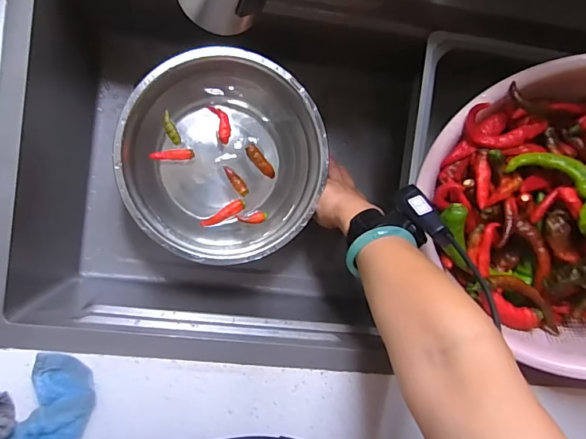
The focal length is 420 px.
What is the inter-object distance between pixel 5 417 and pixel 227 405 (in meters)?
0.20

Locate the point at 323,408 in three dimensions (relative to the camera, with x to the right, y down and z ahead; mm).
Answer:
(30, 194, 431)

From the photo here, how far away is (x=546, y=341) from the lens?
0.49 meters

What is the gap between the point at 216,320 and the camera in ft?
1.49

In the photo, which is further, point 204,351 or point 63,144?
point 63,144

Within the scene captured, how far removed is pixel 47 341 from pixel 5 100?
0.22 m

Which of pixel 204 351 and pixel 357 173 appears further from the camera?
pixel 357 173

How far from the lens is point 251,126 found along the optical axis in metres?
0.58

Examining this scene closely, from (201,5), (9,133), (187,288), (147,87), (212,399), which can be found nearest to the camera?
(201,5)

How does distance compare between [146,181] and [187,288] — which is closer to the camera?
[146,181]

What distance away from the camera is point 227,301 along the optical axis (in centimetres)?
58.9

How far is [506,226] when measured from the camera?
1.587 ft

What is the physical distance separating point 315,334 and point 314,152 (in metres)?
0.23

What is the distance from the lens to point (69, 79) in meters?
0.47

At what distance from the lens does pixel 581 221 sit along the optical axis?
448mm

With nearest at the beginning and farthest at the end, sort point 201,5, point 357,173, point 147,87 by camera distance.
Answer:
point 201,5, point 147,87, point 357,173

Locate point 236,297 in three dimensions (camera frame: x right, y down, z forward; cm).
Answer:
(-8.3, 11.3, 59.7)

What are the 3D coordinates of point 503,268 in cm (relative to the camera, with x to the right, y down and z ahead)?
(24.8, 5.8, 52.0)

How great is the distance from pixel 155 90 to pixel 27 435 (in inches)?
14.84

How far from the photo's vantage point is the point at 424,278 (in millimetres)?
334

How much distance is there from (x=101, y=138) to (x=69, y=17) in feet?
0.52

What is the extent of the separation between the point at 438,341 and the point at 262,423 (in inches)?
8.41

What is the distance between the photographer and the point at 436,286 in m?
0.33
